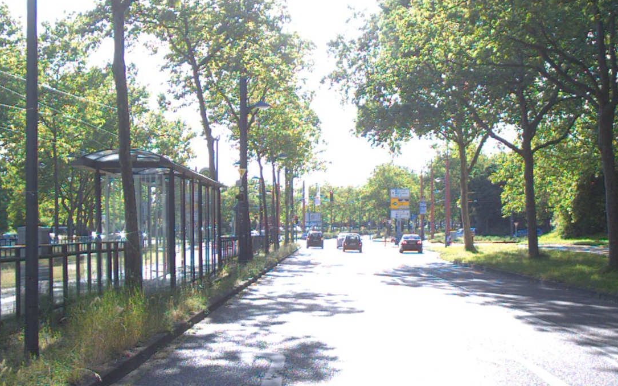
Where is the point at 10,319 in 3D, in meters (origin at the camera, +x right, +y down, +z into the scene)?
(-3.48, 1.41, 10.77)

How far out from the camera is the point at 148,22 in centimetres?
2713

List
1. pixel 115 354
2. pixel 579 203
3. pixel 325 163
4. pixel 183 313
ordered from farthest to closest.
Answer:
pixel 325 163 → pixel 579 203 → pixel 183 313 → pixel 115 354

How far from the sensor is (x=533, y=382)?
9350 millimetres

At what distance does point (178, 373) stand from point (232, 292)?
441 inches

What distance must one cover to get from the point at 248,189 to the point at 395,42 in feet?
29.1

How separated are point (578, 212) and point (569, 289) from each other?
43798mm

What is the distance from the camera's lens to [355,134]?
5730 cm

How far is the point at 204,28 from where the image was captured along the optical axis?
2773cm

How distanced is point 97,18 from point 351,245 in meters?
53.9

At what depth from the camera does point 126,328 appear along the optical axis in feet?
34.8

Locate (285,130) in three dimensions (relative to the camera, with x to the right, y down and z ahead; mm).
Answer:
(-1390, -3510, 54342)

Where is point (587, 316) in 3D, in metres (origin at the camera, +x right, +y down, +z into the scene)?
(5.18, 2.20, 16.92)

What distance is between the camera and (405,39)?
31192 mm

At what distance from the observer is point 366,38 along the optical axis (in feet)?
187

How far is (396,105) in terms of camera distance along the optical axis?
177ft

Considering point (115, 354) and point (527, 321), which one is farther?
point (527, 321)

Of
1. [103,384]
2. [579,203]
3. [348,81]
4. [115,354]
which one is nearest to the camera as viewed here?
[103,384]

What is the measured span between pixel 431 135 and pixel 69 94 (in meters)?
25.5

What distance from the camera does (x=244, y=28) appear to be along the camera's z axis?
30.9 metres

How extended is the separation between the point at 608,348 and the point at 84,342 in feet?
22.4

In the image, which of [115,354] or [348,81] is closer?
[115,354]

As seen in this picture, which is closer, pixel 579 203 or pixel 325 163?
pixel 579 203
